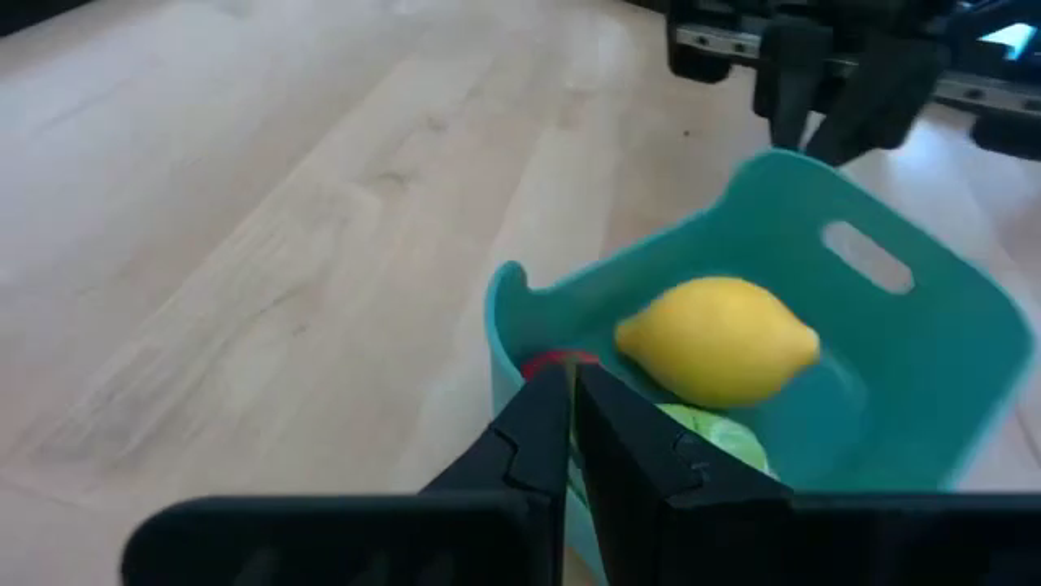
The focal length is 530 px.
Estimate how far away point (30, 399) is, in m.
0.145
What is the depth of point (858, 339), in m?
0.194
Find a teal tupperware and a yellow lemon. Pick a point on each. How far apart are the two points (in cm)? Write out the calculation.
Teal tupperware: at (872, 425), depth ≈ 18.2 cm
Yellow lemon: at (718, 339), depth ≈ 16.2 cm
Gap across the image ≈ 6.9 cm
Depth gap = 18.2 - 16.2 = 2.0 cm
Distance = √(gap across the image² + depth gap²) = √(6.9² + 2.0²) = 7.2 cm
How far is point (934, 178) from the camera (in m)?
0.342
